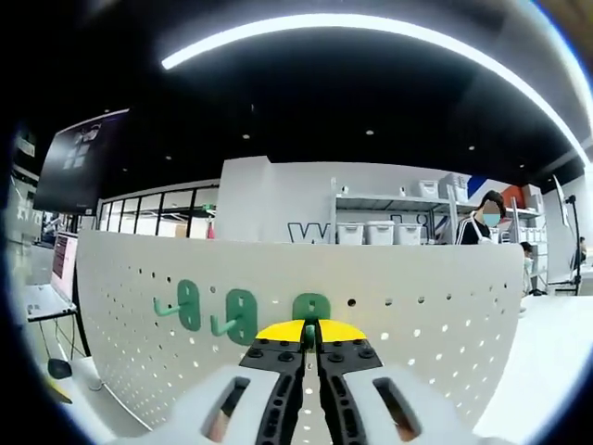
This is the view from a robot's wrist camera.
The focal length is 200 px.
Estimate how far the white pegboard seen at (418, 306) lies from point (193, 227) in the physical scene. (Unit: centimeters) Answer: 393.7 cm
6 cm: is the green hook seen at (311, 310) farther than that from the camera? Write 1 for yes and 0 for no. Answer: 1
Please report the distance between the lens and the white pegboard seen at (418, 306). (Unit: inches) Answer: 4.6 in
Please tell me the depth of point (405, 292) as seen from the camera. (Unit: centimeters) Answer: 11.9 cm
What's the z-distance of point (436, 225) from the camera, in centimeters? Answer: 243.7 cm
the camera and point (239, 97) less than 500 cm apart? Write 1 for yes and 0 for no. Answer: 1
